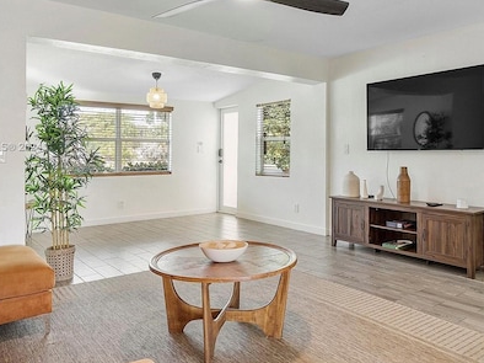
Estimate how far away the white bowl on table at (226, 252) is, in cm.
256.0
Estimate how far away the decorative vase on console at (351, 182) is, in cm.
512.9
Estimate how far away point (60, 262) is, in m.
3.885
